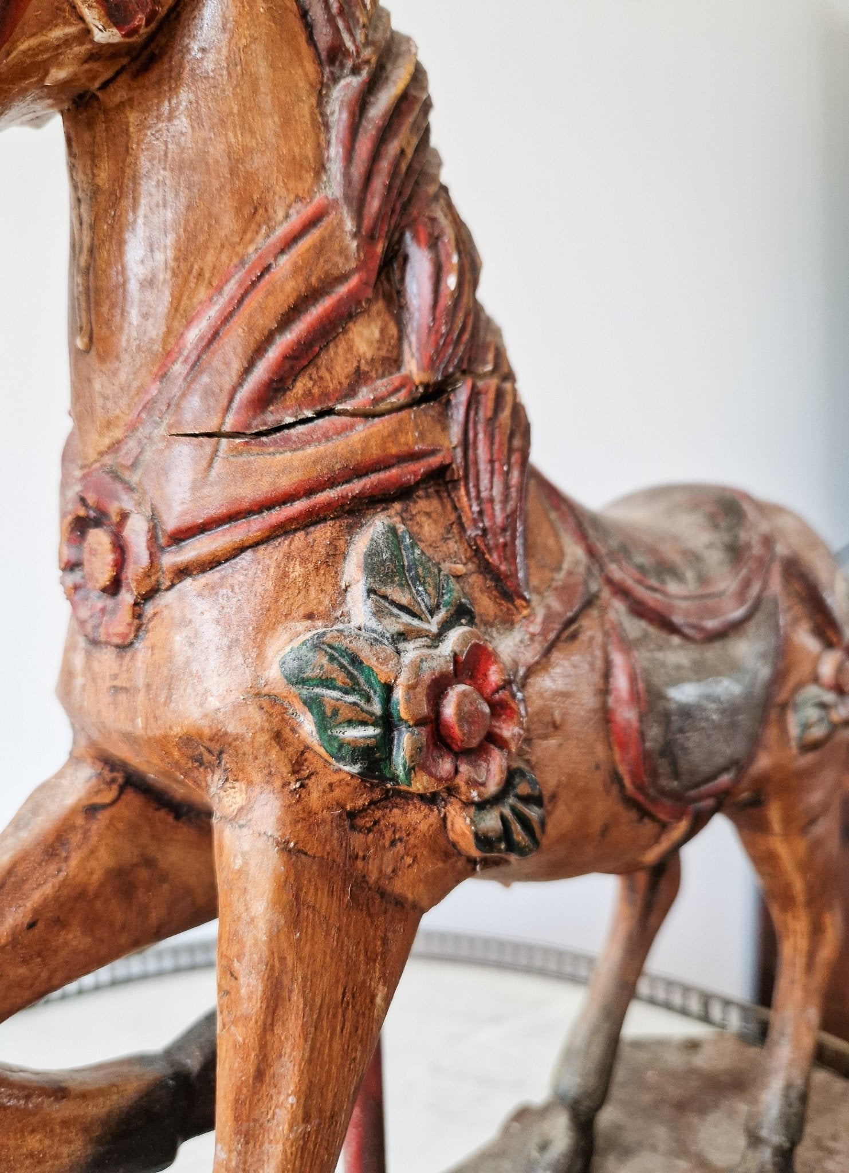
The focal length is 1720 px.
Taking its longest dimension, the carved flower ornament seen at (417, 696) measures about 9.4 cm.
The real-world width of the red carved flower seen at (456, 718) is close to 4.7 cm.
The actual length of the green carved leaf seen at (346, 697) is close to 4.3 cm.
